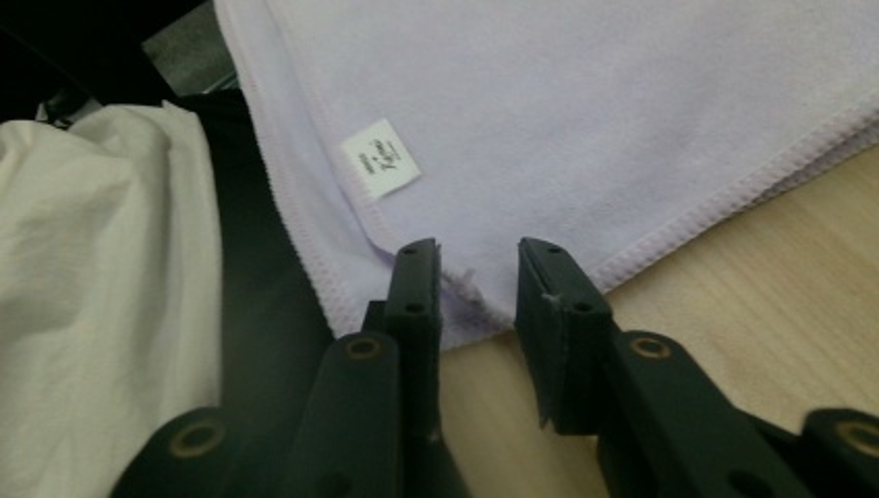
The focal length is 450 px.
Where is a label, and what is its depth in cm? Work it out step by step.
Pixel: (380, 156)
Edges: (358, 171), (403, 147)
Size in pixels = √((403 − 358)² + (171 − 147)²) = 51 px
True size ≈ 1.9 cm
Depth = focal length × true size / size in pixels = 450 × 1.9 / 51 = 16.8 cm
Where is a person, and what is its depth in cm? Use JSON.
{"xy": [102, 258], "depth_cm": 21.4}
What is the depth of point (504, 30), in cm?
17.2
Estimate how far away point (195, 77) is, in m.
1.453
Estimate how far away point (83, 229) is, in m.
0.216
